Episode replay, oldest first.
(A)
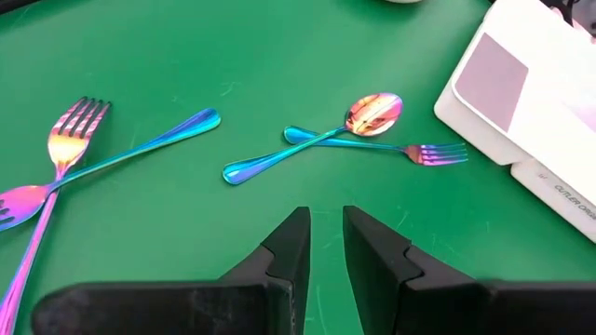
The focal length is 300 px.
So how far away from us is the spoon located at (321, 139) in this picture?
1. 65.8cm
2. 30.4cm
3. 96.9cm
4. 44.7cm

2. 30.4cm

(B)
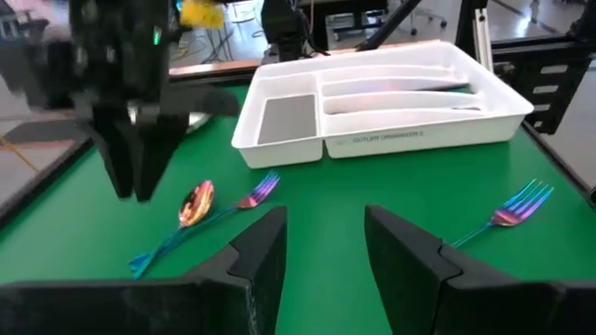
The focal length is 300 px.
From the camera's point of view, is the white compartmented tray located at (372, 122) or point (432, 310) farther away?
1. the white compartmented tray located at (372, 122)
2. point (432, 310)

1. the white compartmented tray located at (372, 122)

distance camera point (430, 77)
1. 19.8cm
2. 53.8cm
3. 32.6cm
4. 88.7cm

2. 53.8cm

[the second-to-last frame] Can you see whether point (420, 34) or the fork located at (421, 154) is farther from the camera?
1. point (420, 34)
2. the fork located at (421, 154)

1. point (420, 34)

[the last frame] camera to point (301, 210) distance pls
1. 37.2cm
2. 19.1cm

1. 37.2cm

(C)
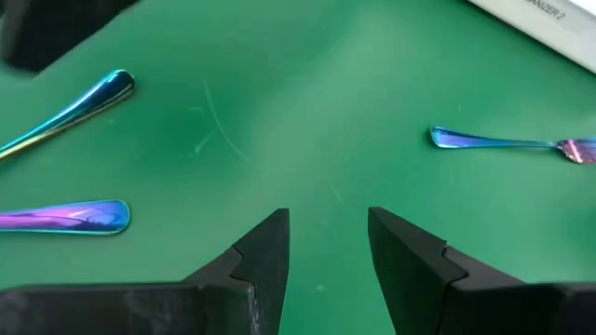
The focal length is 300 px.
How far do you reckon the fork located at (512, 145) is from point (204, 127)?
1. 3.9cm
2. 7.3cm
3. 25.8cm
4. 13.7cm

3. 25.8cm

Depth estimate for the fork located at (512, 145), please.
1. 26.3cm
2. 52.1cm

1. 26.3cm

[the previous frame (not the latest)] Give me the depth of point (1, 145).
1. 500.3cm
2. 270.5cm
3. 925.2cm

2. 270.5cm

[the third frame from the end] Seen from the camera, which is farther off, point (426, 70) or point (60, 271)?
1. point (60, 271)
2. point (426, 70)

2. point (426, 70)

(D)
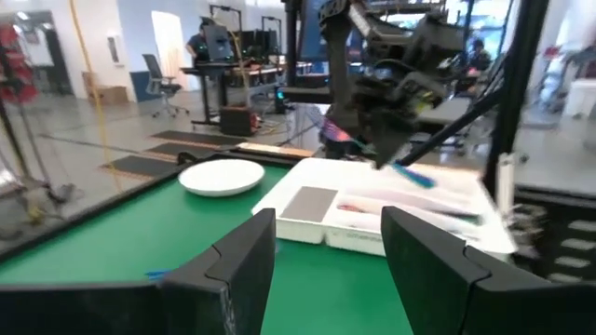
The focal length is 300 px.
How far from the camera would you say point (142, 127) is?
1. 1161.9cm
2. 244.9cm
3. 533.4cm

3. 533.4cm

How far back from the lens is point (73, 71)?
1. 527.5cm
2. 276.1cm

1. 527.5cm

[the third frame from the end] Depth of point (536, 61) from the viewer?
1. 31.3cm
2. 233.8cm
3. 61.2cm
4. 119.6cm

3. 61.2cm

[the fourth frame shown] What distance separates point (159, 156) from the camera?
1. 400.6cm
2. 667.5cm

1. 400.6cm

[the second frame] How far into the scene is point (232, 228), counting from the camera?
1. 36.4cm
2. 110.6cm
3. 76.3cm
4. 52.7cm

1. 36.4cm

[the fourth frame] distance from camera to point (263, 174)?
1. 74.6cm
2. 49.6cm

1. 74.6cm

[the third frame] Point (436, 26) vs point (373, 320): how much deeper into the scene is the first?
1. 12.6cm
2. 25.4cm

1. 12.6cm

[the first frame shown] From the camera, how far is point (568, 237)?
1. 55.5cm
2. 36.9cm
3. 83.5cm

2. 36.9cm

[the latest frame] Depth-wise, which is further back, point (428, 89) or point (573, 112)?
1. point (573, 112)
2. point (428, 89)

1. point (573, 112)

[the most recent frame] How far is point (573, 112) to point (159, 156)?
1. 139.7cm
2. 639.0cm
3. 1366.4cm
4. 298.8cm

2. 639.0cm

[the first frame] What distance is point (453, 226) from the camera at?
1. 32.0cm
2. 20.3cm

1. 32.0cm

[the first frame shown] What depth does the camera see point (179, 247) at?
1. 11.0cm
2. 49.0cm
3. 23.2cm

3. 23.2cm

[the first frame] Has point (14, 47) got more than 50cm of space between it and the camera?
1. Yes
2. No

2. No

